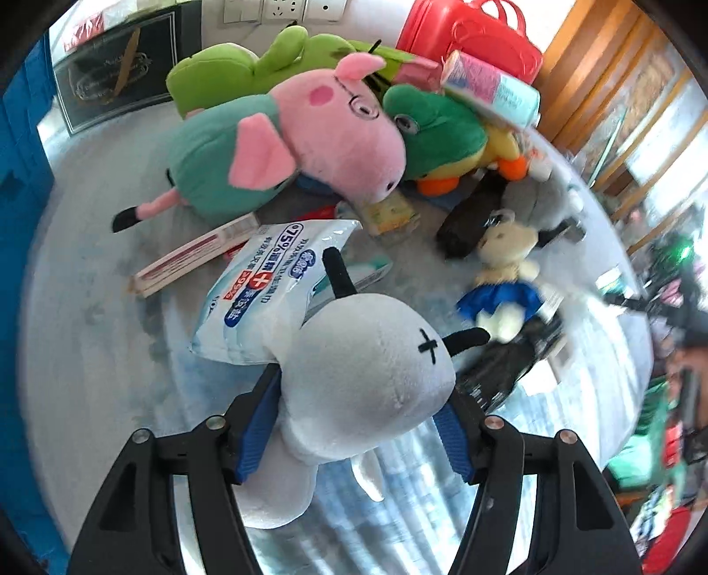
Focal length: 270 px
[INFO] Euclidean the surface at <535, 327>–the surface at <303, 201>: 242 millimeters
[INFO] measured depth of the surface at <303, 201>: 238 millimeters
[INFO] the surface at <341, 477>-the surface at <197, 346> closer to camera: The surface at <197, 346>
[INFO] depth at the surface at <532, 136>: 509 millimeters
[INFO] the surface at <452, 226> depth estimate: 232 millimeters
[INFO] camera range to the surface at <535, 327>: 204 millimeters
[INFO] the surface at <356, 500> distance to camera: 152 millimeters
